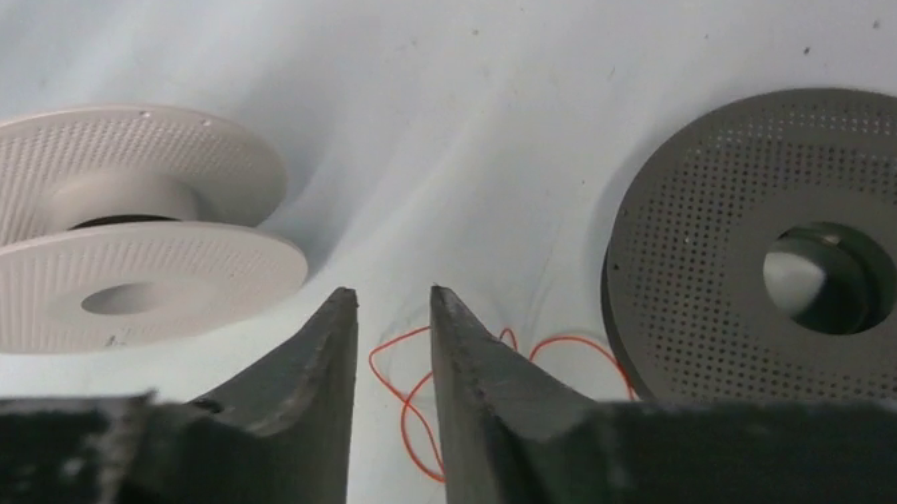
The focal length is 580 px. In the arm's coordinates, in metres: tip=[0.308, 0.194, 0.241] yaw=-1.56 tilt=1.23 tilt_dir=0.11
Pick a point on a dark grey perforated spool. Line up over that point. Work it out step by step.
Dark grey perforated spool: at (797, 158)
Spot straight below the gripper: (495, 373)
Gap right in the picture ≈ 0.163 m
Gap up in the picture ≈ 0.095 m
Picture right, in the arm's axes = (cos(yaw), sin(yaw)) = (cos(-1.56), sin(-1.56)) = (0.011, -1.000)
Picture up, in the arm's axes = (-sin(yaw), cos(yaw)) = (1.000, 0.011)
Move = gap right × picture right + gap up × picture up = 0.163 × (0.011, -1.000) + 0.095 × (1.000, 0.011) = (0.097, -0.162) m
New position = tip + move = (0.308, 0.194) + (0.097, -0.162) = (0.405, 0.032) m
Distance to move = √(0.097² + (-0.162)²) = 0.189 m
Lined up before moving (within 0.02 m)? 0.189 ≥ 0.02, so no
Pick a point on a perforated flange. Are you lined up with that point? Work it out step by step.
Perforated flange: at (42, 282)
Spot straight below the gripper: (495, 373)
Gap right in the picture ≈ -0.191 m
Gap up in the picture ≈ 0.032 m
Picture right, in the arm's axes = (cos(yaw), sin(yaw)) = (cos(-1.56), sin(-1.56)) = (0.011, -1.000)
Picture up, in the arm's axes = (-sin(yaw), cos(yaw)) = (1.000, 0.011)
Move = gap right × picture right + gap up × picture up = -0.191 × (0.011, -1.000) + 0.032 × (1.000, 0.011) = (0.030, 0.191) m
New position = tip + move = (0.308, 0.194) + (0.030, 0.191) = (0.338, 0.385) m
Distance to move = √(0.030² + 0.191²) = 0.193 m
Lined up (within 0.02 m)? 0.193 ≥ 0.02, so no
